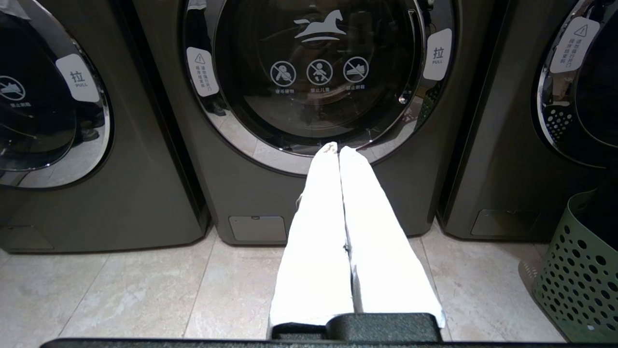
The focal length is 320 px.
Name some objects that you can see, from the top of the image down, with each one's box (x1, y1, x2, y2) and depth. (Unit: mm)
- dark gray washing machine: [0, 0, 208, 252], 766 mm
- dark gray washing machine: [126, 0, 493, 244], 658 mm
- dark gray washing machine: [438, 0, 618, 241], 703 mm
- green plastic laundry basket: [534, 191, 618, 343], 652 mm

